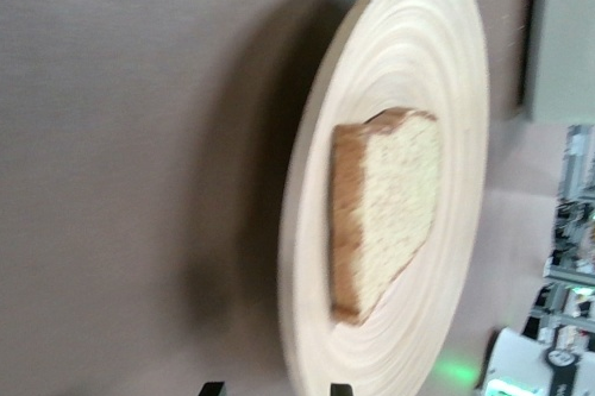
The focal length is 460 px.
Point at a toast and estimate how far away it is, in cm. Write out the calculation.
Pixel: (387, 212)
Opposite edges: (380, 300), (386, 109)
Span in pixels = √((386 − 380)² + (300 − 109)²) = 191 px
Actual span ≈ 11.6 cm
Distance = focal length × actual span ÷ span in pixels = 460 × 11.6 ÷ 191 = 27.9 cm
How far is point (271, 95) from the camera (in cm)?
22.7
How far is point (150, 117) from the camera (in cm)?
17.3
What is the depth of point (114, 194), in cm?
16.7
